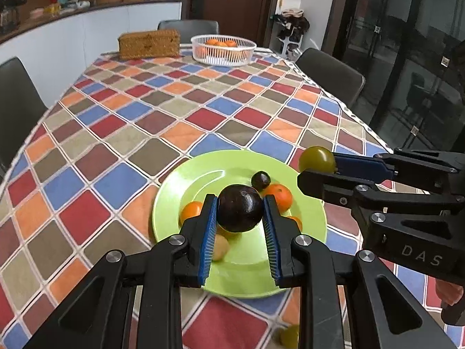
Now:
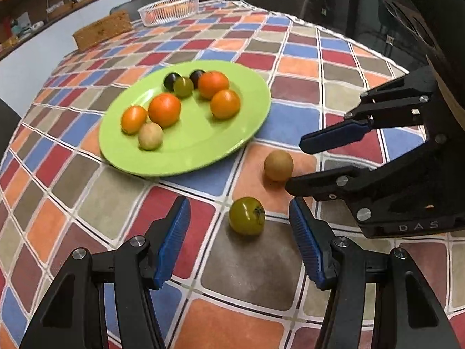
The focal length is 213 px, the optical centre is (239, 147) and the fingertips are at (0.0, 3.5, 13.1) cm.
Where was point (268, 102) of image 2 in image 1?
[324, 228]
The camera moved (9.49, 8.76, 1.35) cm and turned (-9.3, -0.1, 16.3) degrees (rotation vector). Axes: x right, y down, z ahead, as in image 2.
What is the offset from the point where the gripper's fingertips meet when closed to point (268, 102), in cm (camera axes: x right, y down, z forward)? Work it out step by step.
Match in image 1: (324, 228)
Lens distortion: too large to triangulate
Depth by eye ≈ 23.0 cm
Right of the camera = (x - centre x) * depth / focal length = (268 - 239) * 23.0 / 213 = 3.1 cm
Down from the camera = (y - centre y) * depth / focal length = (102 - 147) * 23.0 / 213 = -4.9 cm
From the fingertips = (right, down, depth) - fingertips = (3.1, -4.9, 23.0) - (0.0, 3.5, 13.1) = (3.1, -8.4, 9.9) cm
Between the fingers? no
